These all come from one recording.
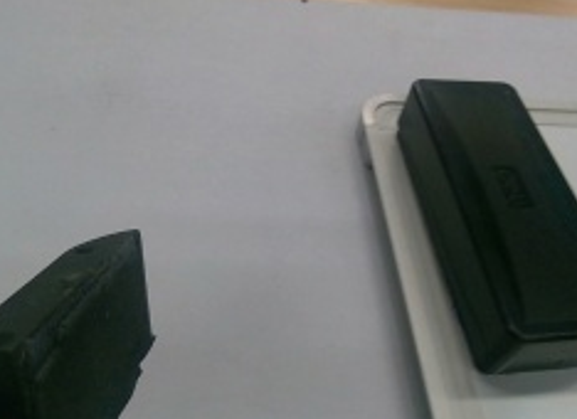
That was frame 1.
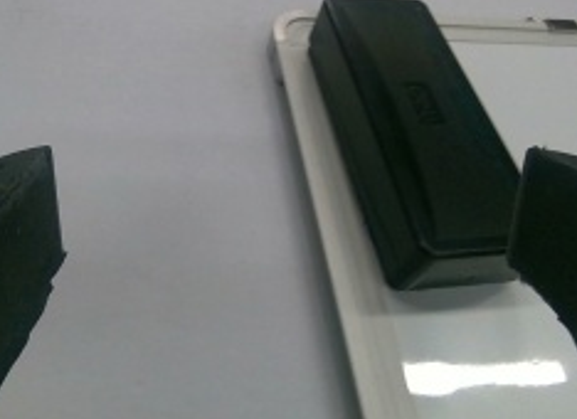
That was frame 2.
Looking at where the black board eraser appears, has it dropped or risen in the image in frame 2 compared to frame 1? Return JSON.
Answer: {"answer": "risen"}
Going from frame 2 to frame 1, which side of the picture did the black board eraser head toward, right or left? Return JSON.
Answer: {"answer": "right"}
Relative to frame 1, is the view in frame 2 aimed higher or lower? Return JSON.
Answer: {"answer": "lower"}
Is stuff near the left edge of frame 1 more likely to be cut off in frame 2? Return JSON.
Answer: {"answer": "yes"}
